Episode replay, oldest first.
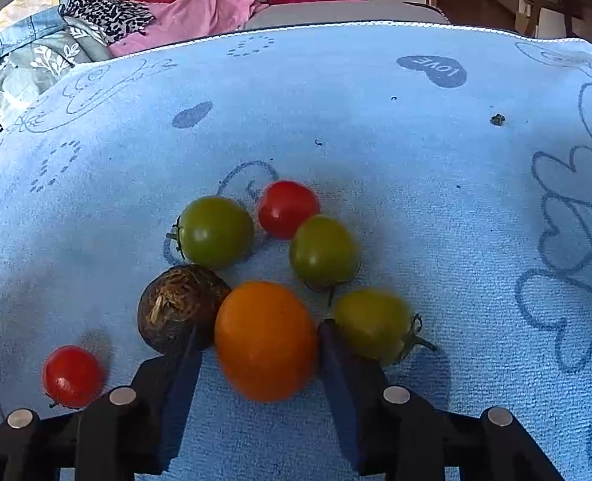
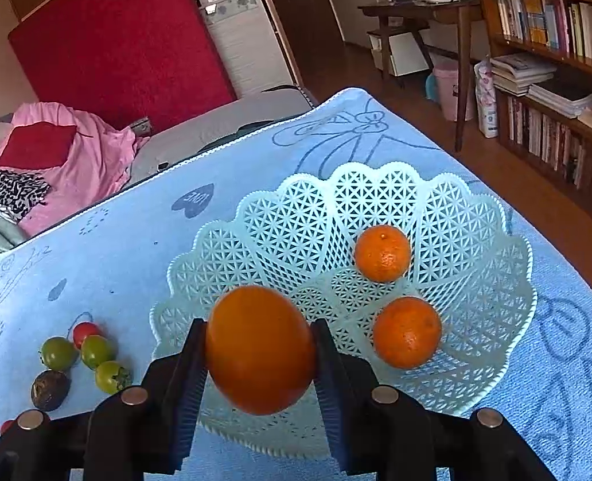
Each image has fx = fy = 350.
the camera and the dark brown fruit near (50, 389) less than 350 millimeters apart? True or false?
True

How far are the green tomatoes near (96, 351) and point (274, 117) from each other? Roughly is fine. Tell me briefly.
I get 1572 millimeters.

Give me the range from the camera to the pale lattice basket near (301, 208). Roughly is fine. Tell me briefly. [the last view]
Looks like 278 millimeters.

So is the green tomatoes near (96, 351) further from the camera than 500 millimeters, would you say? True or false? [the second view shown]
False

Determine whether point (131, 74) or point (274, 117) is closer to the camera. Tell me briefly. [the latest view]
Point (274, 117) is closest.

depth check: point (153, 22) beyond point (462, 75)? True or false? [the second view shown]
True

